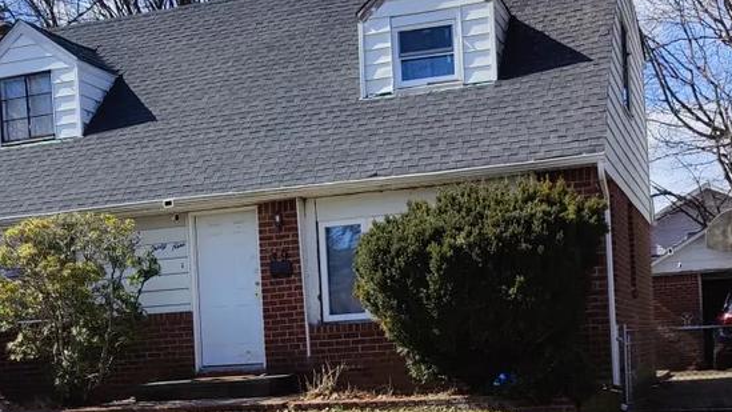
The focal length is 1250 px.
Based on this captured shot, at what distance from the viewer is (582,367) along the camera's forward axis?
13.4m

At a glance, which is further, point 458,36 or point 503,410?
point 458,36

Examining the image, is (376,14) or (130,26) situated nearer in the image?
(376,14)

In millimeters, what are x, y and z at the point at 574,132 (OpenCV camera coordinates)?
(2424, -858, 14787)

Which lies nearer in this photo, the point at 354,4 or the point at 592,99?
the point at 592,99

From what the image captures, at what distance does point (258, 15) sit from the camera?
19709 mm

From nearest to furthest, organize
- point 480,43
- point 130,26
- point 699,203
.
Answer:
point 480,43
point 130,26
point 699,203

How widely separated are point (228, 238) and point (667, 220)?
2704 centimetres

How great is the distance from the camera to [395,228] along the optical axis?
1341 cm

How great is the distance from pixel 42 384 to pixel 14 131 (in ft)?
14.3

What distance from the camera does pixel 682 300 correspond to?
86.0ft

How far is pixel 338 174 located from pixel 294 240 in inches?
42.2

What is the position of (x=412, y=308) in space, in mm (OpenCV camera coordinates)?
(484, 1078, 13183)

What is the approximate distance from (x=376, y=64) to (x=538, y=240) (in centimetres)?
501

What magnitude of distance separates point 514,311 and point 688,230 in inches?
1150

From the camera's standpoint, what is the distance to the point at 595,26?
54.0 feet

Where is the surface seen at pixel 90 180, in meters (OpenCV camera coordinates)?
(-3.87, -0.35, 17.33)

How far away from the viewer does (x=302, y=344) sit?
51.5ft

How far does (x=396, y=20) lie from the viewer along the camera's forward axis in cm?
1692

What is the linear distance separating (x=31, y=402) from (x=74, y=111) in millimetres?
4518

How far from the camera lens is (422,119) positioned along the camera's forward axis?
1609 cm

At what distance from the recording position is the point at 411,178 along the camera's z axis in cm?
1504

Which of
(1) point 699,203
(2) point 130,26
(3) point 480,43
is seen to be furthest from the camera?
(1) point 699,203
